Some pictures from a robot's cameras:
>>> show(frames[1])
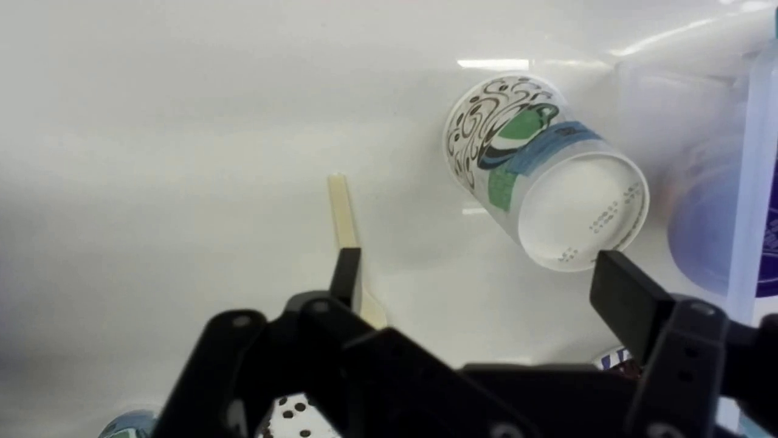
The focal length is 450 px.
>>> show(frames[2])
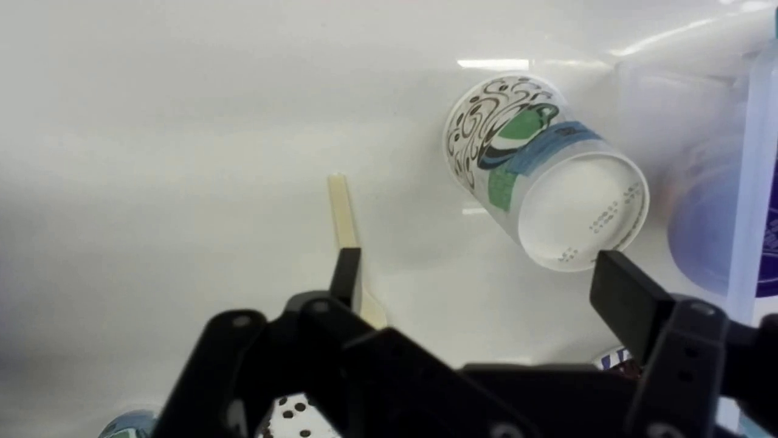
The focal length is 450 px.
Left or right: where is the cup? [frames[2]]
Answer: Right
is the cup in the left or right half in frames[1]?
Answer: Right
